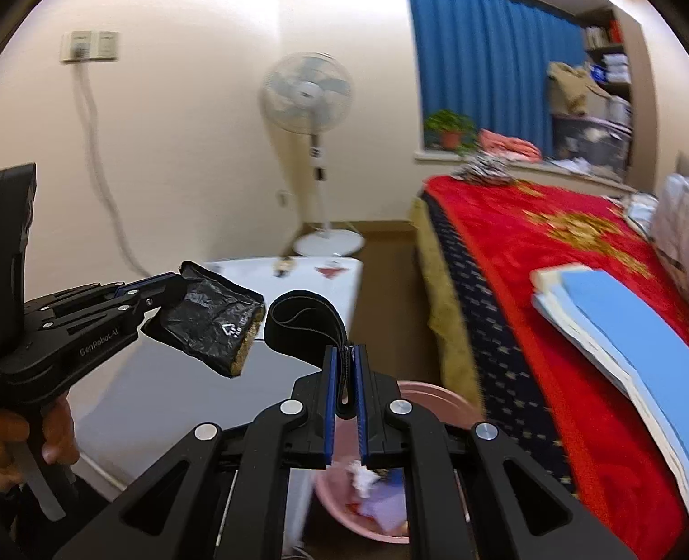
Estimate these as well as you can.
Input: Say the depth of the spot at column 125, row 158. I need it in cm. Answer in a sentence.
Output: The spot at column 125, row 158 sits about 44.4 cm away.
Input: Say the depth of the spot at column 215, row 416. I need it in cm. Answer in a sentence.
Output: The spot at column 215, row 416 sits about 35.7 cm away.
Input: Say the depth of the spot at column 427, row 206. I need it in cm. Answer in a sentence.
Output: The spot at column 427, row 206 sits about 97.7 cm away.
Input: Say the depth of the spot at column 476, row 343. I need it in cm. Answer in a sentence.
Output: The spot at column 476, row 343 sits about 39.8 cm away.
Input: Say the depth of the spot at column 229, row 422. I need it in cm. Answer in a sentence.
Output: The spot at column 229, row 422 sits about 34.8 cm away.
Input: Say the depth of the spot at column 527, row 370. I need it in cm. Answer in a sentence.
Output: The spot at column 527, row 370 sits about 25.3 cm away.
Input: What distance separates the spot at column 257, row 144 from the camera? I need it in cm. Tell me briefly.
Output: Looks like 112.9 cm.
